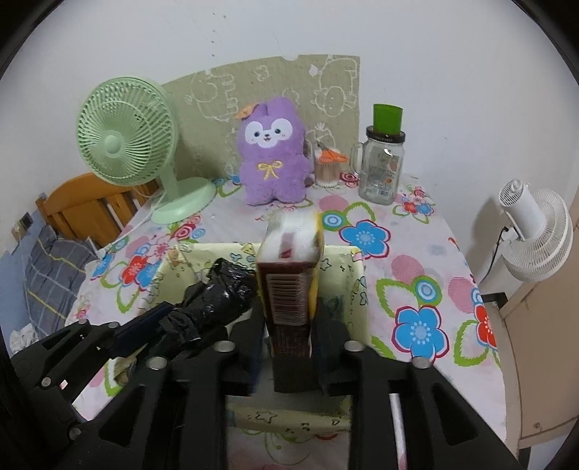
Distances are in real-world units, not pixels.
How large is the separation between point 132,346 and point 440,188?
676 millimetres

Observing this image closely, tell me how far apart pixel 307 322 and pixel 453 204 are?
0.65 m

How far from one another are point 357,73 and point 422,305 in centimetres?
44.0

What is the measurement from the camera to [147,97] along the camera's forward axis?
22.7 centimetres

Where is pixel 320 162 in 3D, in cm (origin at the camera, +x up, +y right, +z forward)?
(17.0, 6.5, 41.6)

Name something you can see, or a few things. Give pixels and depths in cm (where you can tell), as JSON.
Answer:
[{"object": "white fan", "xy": [536, 231]}, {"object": "bag roll", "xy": [217, 293], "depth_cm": 12.8}]

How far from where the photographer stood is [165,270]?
201 millimetres

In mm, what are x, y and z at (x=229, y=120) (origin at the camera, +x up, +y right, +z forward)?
(290, -132, 436)

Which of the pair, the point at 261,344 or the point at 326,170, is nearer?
the point at 261,344

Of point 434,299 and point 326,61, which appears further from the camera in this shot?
point 326,61

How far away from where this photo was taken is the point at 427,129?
0.39 meters

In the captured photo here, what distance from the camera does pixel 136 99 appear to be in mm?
220

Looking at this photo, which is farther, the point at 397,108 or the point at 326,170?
the point at 326,170

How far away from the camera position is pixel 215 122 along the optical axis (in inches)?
17.29

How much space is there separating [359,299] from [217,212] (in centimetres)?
35.0

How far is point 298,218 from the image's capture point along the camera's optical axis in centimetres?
9.5

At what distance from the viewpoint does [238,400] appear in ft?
0.61

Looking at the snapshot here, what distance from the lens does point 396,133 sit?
30.6 cm
